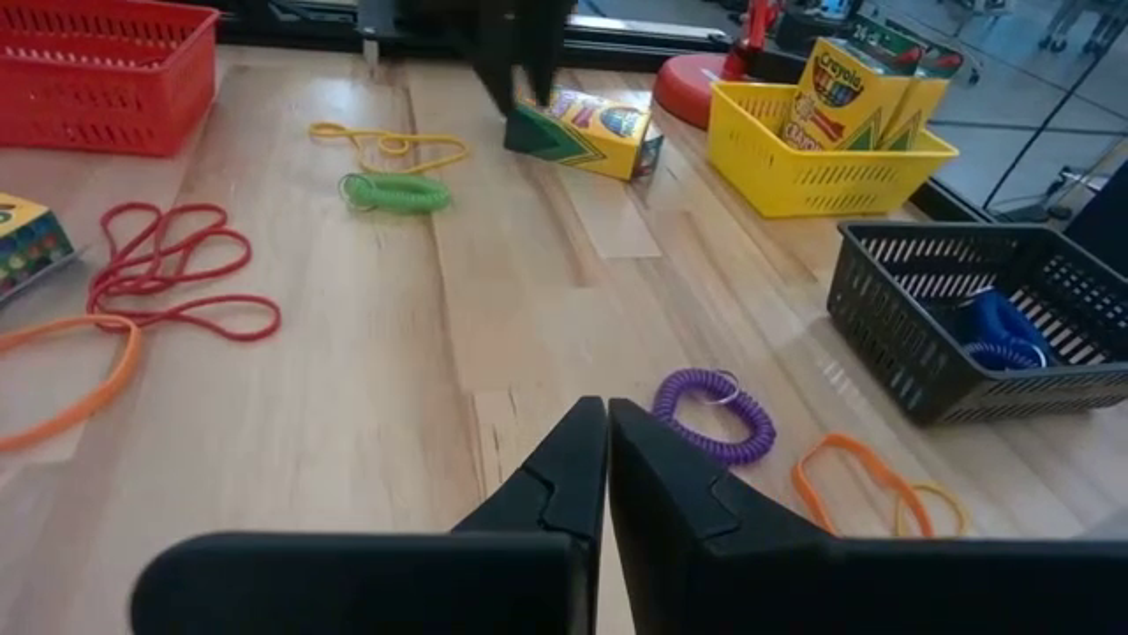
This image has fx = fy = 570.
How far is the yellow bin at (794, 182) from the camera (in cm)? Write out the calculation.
Real size: about 16.3 cm
Edges: (709, 147), (945, 160)
Size in pixels = sqrt((945 - 709)^2 + (160 - 147)^2) = 236 px
Distance = focal length * real size / size in pixels = 570 * 16.3 / 236 = 39.4 cm
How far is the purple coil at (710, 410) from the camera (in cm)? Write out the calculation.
Real size: about 5.3 cm
Edges: (668, 378), (766, 453)
Size in pixels = sqrt((766 - 668)^2 + (453 - 378)^2) = 123 px
Distance = focal length * real size / size in pixels = 570 * 5.3 / 123 = 24.6 cm
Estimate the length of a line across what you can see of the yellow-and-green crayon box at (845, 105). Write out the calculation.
Real size: about 7.3 cm
Edges: (799, 85), (888, 124)
Size in pixels = sqrt((888 - 799)^2 + (124 - 85)^2) = 97 px
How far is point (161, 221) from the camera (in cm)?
29.7
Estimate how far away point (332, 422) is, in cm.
22.7
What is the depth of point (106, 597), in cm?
17.0
